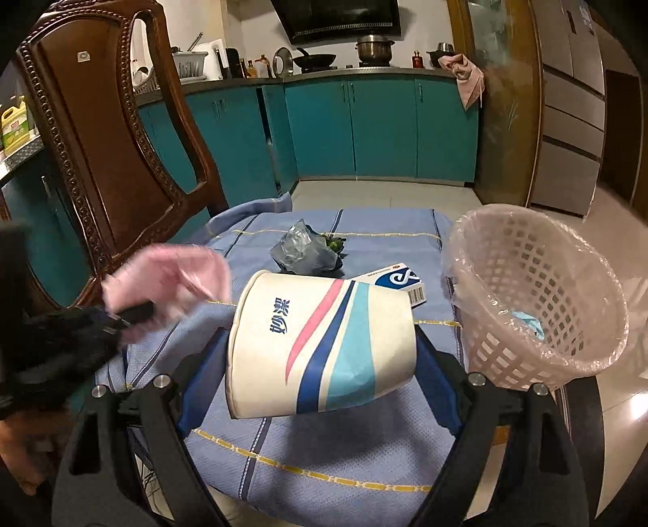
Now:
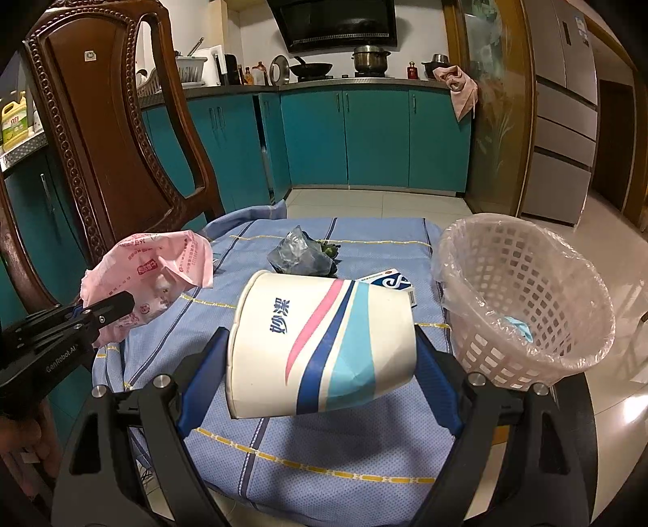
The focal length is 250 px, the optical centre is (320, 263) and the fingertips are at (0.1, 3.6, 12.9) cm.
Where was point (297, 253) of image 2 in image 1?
[300, 248]
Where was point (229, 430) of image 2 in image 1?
[230, 431]
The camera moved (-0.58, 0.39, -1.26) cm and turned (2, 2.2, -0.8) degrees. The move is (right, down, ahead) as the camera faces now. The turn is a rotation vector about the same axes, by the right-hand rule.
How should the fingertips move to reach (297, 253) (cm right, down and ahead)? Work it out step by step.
In image 1: (300, 248)
Lens distortion: small
Without the rotation = (300, 248) rotated by (-2, -2.2, 0.8) degrees = (290, 256)
Shift in x = 290 - 297 = -7 px, too small to triangulate
Estimated depth ≈ 29.4 cm
Right of the camera = (x - centre x) * depth / focal length = (297 - 320) * 29.4 / 250 = -2.7 cm
Down from the camera = (y - centre y) * depth / focal length = (253 - 263) * 29.4 / 250 = -1.2 cm
Offset = (right, down, depth) - fingertips = (-2.7, -1.2, 29.4) - (0.1, 3.6, 12.9) = (-2.8, -4.8, 16.5) cm
Between the fingers? no
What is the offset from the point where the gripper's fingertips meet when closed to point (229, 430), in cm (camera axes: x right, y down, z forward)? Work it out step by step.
In image 1: (230, 431)
Lens distortion: too large to triangulate
Estimated depth ≈ 17.0 cm
Right of the camera ≈ -7.9 cm
Down from the camera ≈ 14.5 cm
Offset = (right, down, depth) - fingertips = (-7.9, 14.5, 17.0) - (0.1, 3.6, 12.9) = (-8.0, 10.9, 4.1) cm
Between the fingers? no
